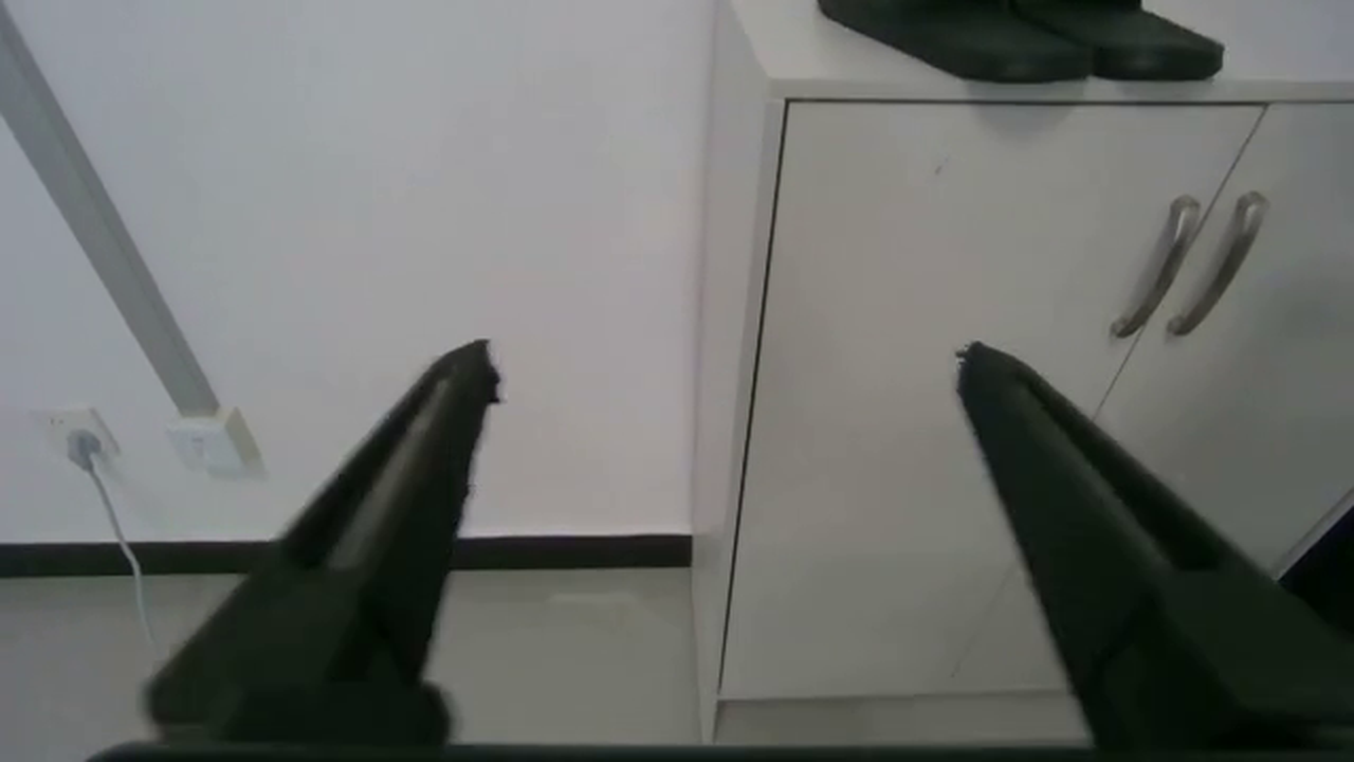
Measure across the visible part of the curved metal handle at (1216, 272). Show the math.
Real size ≈ 7.8 cm
Endpoints: (1182, 334), (1261, 195)
Size in the image = √((1261 - 1182)² + (334 - 195)²) = 160 px
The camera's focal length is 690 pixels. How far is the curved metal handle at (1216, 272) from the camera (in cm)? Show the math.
Depth = focal length × real size / size in the image = 690 × 7.8 / 160 = 33.6 cm
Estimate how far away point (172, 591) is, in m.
0.80
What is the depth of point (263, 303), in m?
0.60
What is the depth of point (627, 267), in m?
0.60
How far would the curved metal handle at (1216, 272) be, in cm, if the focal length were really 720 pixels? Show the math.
Depth = focal length × real size / size in the image = 720 × 7.8 / 160 = 35.1 cm
